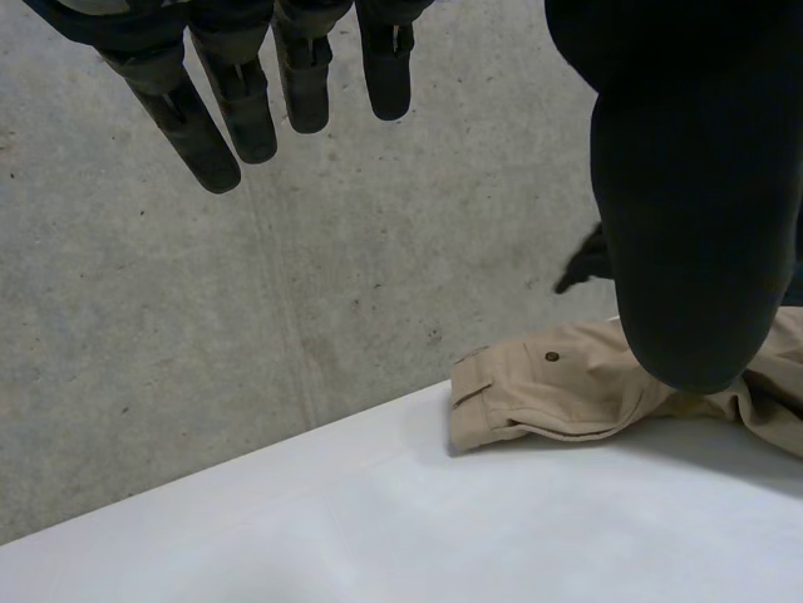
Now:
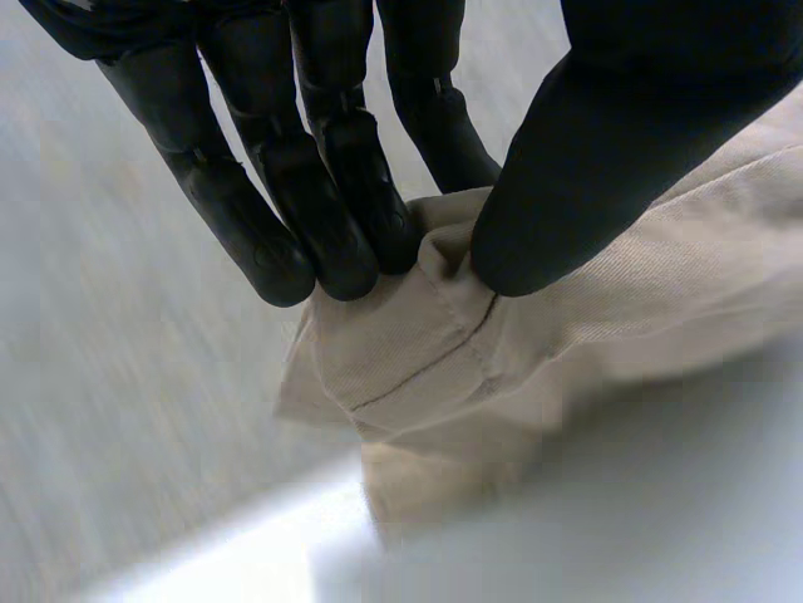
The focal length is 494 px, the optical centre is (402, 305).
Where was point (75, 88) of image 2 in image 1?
out of view
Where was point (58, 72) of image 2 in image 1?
out of view
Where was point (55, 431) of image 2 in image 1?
out of view
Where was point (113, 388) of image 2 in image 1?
out of view
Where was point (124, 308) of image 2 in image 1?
out of view
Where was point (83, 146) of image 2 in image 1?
out of view
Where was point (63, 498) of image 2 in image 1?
out of view
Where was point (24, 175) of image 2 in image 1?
out of view
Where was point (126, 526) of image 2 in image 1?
out of view
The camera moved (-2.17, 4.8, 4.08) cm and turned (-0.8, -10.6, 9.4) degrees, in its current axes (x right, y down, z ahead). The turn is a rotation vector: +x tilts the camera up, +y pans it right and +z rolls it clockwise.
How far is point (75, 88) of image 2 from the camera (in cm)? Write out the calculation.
In image 1: out of view, so can't triangulate
Depth: about 52.5 cm
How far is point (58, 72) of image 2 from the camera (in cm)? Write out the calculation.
In image 1: out of view, so can't triangulate
Depth: about 52.0 cm
